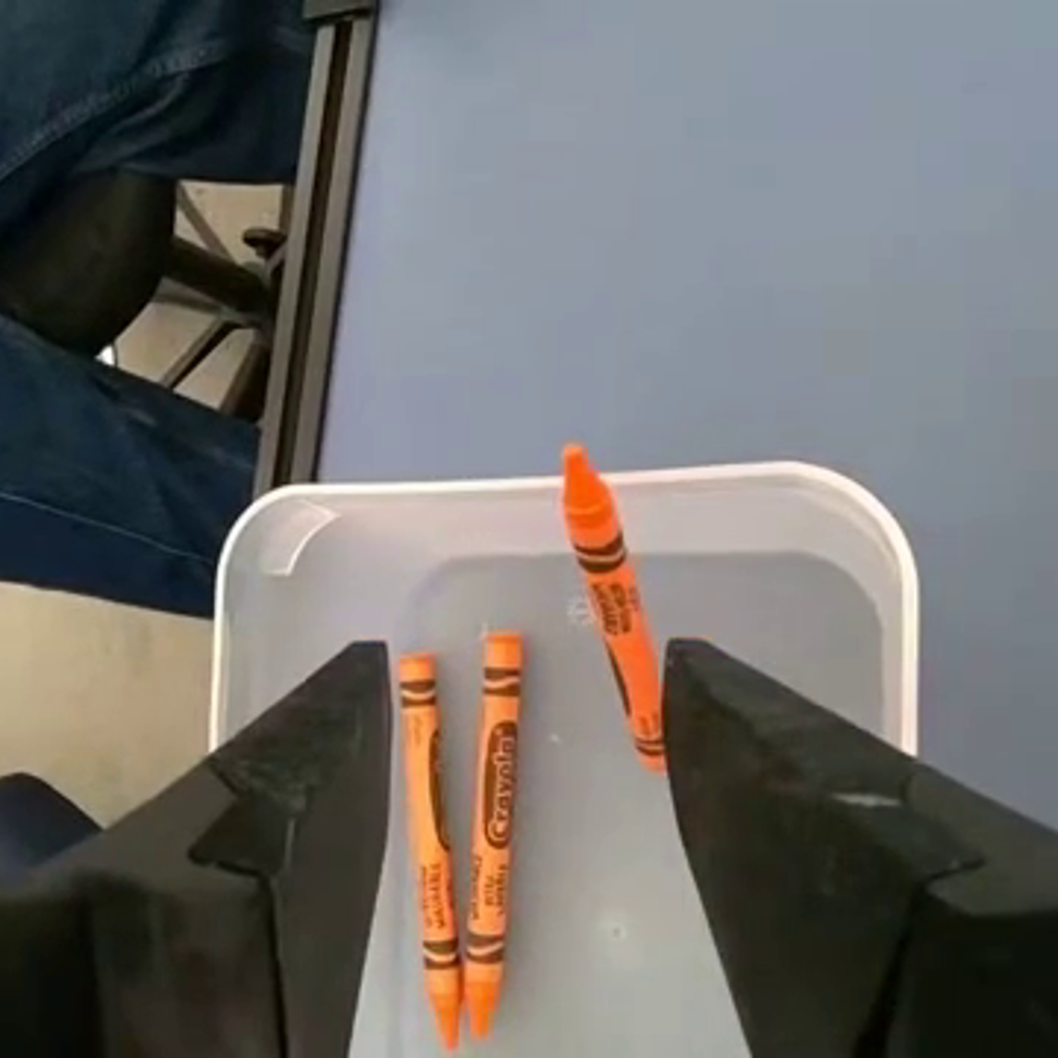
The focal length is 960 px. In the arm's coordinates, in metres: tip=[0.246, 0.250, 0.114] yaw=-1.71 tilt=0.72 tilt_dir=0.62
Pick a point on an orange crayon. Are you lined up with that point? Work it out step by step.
Orange crayon: pixel (595, 527)
Where the gripper would land if lowered straight down: (758, 674)
Gap right in the image ≈ -0.008 m
Gap up in the image ≈ 0.023 m
Image right, in the arm's axes = (cos(yaw), sin(yaw)) = (cos(-1.71), sin(-1.71)) = (-0.139, -0.990)
Image up, in the arm's axes = (-sin(yaw), cos(yaw)) = (0.990, -0.139)
Move = gap right × image right + gap up × image up = -0.008 × (-0.139, -0.990) + 0.023 × (0.990, -0.139) = (0.024, 0.005) m
New position = tip + move = (0.246, 0.250) + (0.024, 0.005) = (0.270, 0.255) m
Distance to move = √(0.024² + 0.005²) = 0.025 m
Lined up (within 0.02 m)? 0.025 ≥ 0.02, so no
